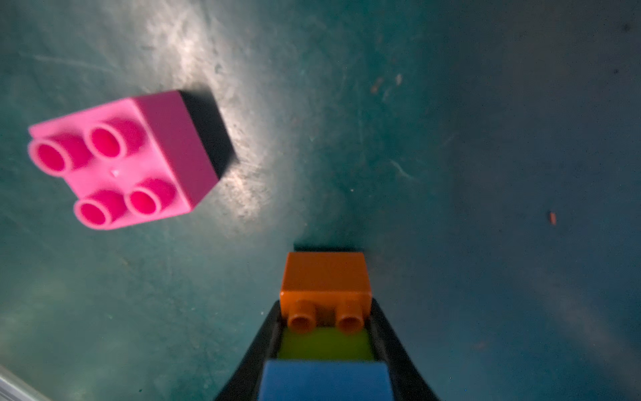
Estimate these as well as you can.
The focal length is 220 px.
1. Work out how far the spot at pixel (407, 201) is from the camera's viewpoint.
approximately 3.4in
2. Is distance camera to the spot at pixel (372, 250) smaller than 2in? Write 1 for yes and 0 for no.
0
3. Estimate the depth separation of the spot at pixel (223, 382) relative to the spot at pixel (321, 179).
approximately 2.3in
4. Report the depth value at the spot at pixel (228, 257).
approximately 4.0in
5. Under 3in from the camera, the spot at pixel (122, 342)? Write 1 for yes and 0 for no.
0
6. I'd like the distance from the camera to the spot at pixel (154, 298).
approximately 4.4in
